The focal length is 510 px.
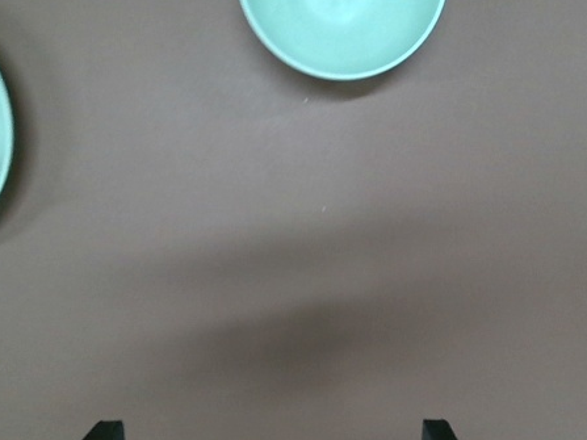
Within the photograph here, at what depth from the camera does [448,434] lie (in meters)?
0.135

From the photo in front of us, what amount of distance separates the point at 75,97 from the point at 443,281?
1.028ft

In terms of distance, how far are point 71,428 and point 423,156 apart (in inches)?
13.93

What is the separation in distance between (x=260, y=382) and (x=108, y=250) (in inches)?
6.24

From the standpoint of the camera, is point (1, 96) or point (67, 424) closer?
point (1, 96)

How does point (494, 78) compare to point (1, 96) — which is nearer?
point (1, 96)

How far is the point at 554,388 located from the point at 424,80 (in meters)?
0.273

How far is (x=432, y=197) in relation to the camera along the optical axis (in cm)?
39.4

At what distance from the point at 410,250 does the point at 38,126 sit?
0.972 feet

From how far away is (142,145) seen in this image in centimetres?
38.6

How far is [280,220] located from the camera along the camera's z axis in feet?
1.290

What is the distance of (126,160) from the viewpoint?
15.24 inches

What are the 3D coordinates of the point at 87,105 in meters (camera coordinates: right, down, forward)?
(-0.152, -0.084, 0.382)

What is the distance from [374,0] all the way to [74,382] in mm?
370

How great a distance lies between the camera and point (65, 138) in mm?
385

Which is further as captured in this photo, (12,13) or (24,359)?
(24,359)

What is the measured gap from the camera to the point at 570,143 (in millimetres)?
391

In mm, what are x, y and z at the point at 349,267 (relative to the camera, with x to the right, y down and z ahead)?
(44, 37, 398)

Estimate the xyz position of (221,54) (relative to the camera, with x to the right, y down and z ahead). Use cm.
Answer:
(-5.3, -12.2, 38.1)

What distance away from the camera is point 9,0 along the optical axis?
0.374 meters

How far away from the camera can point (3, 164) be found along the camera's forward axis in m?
0.360
